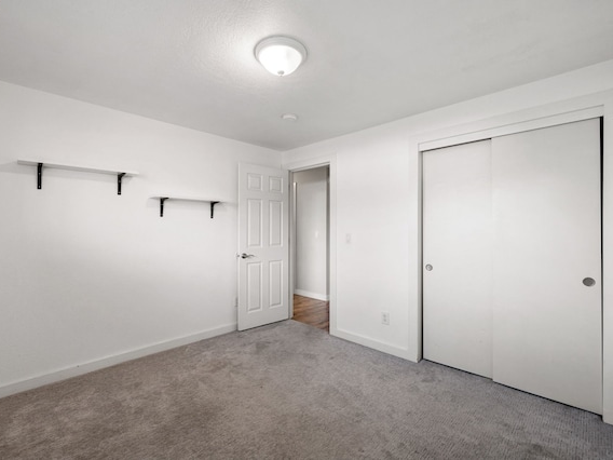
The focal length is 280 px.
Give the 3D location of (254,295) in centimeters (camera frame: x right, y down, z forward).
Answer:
(-70, 86, 374)

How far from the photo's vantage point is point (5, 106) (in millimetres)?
2172

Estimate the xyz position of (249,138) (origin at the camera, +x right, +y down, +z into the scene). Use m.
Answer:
(-0.74, -1.18, 3.67)

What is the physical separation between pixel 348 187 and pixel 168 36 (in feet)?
7.58

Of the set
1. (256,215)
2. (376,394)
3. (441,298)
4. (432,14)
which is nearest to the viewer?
(432,14)

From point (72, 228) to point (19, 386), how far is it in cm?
132

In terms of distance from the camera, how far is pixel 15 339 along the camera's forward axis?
220 cm

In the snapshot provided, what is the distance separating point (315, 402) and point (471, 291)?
5.57 ft

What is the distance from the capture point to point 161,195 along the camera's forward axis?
9.58 ft

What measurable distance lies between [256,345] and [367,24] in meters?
3.06

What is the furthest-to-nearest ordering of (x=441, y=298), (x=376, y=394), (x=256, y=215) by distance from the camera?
(x=256, y=215) > (x=441, y=298) > (x=376, y=394)

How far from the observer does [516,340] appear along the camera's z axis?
2411mm

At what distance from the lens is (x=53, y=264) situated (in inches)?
93.1

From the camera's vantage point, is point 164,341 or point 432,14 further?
point 164,341

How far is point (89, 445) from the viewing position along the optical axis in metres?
1.67

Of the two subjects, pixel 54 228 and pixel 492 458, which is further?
pixel 54 228

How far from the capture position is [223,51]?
6.00 ft

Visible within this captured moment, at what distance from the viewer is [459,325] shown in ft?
8.97

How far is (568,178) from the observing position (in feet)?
7.26

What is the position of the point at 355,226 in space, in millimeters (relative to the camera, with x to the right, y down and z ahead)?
(572, -44, 3392)

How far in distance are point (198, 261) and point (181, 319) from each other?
667 mm

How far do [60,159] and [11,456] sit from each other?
7.05ft

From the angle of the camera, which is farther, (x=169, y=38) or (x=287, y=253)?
(x=287, y=253)
